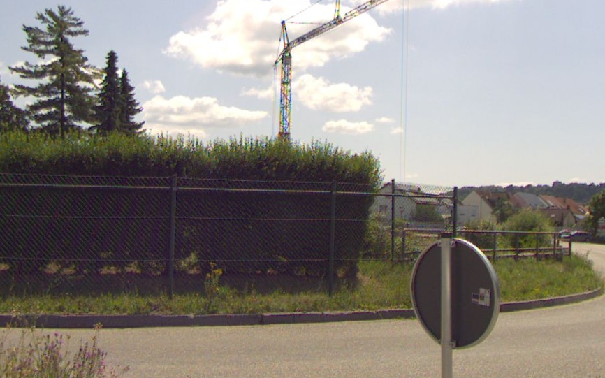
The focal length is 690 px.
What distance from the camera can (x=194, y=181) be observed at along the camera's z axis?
11.2 meters

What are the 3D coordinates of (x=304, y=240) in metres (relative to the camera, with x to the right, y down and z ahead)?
(0.02, 0.98, 14.02)

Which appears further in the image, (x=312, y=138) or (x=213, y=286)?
(x=312, y=138)

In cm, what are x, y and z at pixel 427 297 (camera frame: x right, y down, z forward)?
(72, 62, 425)

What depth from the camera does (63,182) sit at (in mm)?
12120

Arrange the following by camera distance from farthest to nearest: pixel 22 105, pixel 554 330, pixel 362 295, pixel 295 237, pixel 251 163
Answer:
pixel 22 105 > pixel 295 237 > pixel 251 163 > pixel 362 295 > pixel 554 330

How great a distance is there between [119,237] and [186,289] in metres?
2.05

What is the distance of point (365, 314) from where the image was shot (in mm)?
11142

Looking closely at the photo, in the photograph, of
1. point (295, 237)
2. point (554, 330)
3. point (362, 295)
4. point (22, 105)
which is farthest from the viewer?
point (22, 105)

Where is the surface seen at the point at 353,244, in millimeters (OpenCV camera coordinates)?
(1015, 1133, 14830)

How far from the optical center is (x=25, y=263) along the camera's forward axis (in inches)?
466

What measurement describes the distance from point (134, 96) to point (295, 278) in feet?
162

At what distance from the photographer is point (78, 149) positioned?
11.8 m

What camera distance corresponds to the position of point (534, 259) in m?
20.7

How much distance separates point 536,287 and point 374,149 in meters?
4.15

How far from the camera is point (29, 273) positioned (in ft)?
35.4

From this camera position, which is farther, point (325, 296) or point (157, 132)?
point (157, 132)

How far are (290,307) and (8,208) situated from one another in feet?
17.5

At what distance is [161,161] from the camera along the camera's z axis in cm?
1218

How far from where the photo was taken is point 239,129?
42.3 feet

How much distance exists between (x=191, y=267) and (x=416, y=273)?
9.04 metres

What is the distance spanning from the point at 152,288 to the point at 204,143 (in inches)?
118

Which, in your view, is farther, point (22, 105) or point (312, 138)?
point (22, 105)
